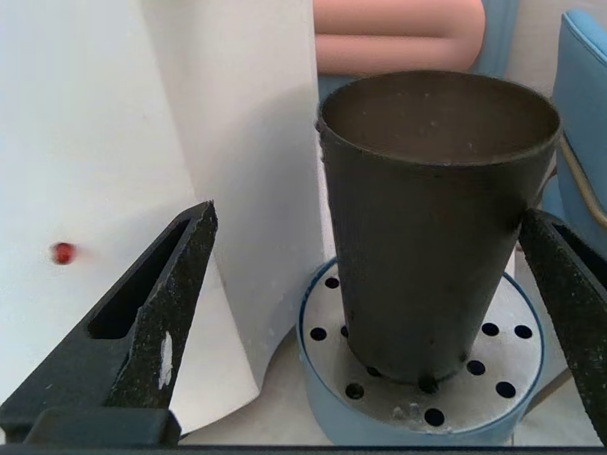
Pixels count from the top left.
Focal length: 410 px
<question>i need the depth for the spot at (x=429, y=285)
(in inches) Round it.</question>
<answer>approx. 6 inches</answer>
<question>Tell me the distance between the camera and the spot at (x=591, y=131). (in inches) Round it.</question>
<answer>approx. 24 inches</answer>
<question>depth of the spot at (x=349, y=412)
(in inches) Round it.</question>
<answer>approx. 8 inches</answer>
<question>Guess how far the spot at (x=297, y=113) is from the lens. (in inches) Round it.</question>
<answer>approx. 9 inches</answer>
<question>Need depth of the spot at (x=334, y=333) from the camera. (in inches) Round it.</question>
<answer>approx. 9 inches</answer>
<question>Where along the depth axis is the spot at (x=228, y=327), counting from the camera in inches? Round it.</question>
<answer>approx. 8 inches</answer>
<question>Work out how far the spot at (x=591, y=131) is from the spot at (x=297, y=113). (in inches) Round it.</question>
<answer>approx. 24 inches</answer>
